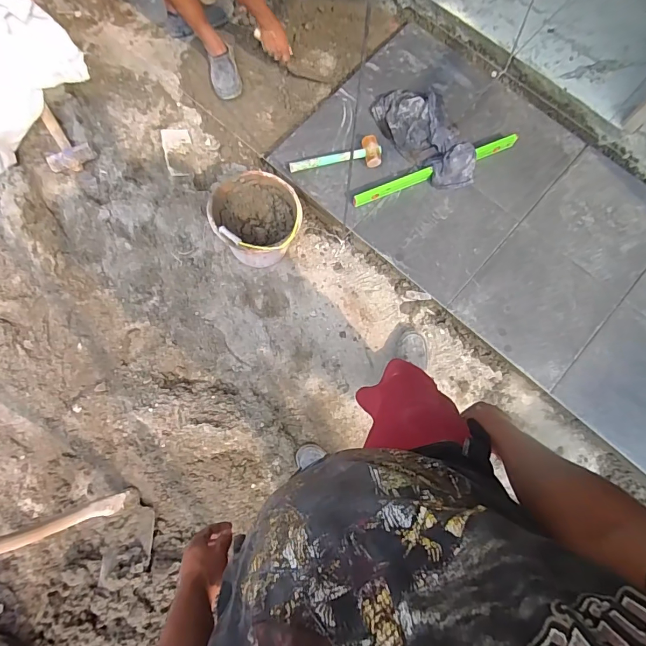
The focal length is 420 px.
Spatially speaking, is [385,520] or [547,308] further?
[547,308]

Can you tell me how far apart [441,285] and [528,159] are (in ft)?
2.10

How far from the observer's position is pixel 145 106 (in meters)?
1.62

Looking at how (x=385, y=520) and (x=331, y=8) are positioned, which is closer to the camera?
(x=385, y=520)

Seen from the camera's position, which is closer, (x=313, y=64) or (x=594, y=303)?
(x=594, y=303)

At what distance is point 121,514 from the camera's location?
1336 mm

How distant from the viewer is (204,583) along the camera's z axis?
54.4 centimetres

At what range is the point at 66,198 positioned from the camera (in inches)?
55.68

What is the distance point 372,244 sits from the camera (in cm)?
142.9

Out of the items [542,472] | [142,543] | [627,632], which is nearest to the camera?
[627,632]

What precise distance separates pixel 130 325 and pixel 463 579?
145.1cm

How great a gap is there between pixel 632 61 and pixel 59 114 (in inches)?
82.51

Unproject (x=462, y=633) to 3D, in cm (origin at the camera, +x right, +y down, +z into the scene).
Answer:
(6.8, 15.2, 20.4)

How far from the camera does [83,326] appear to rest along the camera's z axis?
1.47 meters

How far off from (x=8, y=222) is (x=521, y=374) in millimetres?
1713

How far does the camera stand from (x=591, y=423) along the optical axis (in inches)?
49.18

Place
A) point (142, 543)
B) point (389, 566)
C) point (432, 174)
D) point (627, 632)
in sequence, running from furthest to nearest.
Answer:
point (432, 174) → point (142, 543) → point (389, 566) → point (627, 632)

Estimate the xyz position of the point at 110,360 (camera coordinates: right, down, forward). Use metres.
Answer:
(-0.739, 0.130, 1.450)

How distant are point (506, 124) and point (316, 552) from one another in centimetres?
170.1

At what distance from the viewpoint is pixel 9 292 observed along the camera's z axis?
4.608ft

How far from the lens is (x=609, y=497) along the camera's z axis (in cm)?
39.0

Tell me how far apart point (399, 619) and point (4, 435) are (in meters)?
1.58

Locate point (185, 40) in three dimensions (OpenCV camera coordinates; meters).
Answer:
(-0.571, -1.178, 1.739)
